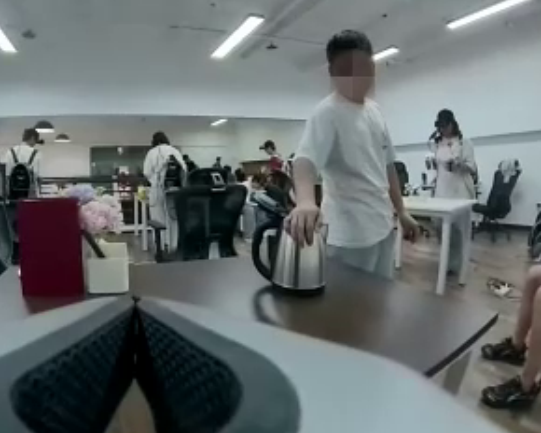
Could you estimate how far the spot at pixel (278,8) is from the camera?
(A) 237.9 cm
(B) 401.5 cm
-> (B) 401.5 cm
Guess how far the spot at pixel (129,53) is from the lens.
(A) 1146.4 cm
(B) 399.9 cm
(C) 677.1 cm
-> (B) 399.9 cm
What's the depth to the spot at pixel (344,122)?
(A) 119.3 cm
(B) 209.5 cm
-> (A) 119.3 cm
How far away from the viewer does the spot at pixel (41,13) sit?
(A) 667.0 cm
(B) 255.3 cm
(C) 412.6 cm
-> (B) 255.3 cm
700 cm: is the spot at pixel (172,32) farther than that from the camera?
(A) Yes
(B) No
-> (B) No
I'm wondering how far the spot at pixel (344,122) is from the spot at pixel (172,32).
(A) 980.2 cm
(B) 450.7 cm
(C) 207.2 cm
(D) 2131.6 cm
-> (B) 450.7 cm
